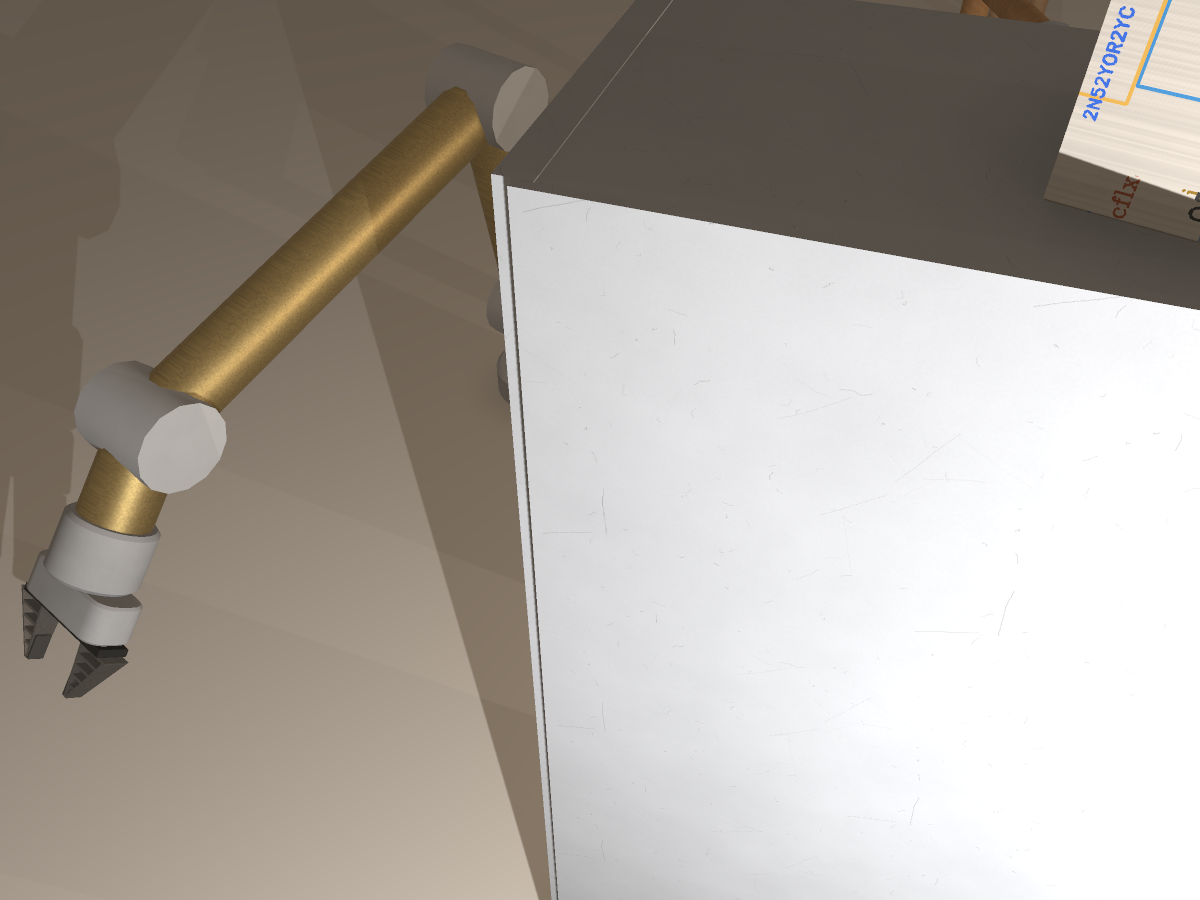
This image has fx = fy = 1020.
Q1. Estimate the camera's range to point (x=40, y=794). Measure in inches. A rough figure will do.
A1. Maybe 29 in.

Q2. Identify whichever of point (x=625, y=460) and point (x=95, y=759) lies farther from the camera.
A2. Point (x=95, y=759) sits farther back.

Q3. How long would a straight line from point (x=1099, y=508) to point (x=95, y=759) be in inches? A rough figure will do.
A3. That's roughly 29 in.

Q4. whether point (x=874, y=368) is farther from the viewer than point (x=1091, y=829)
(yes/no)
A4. No.

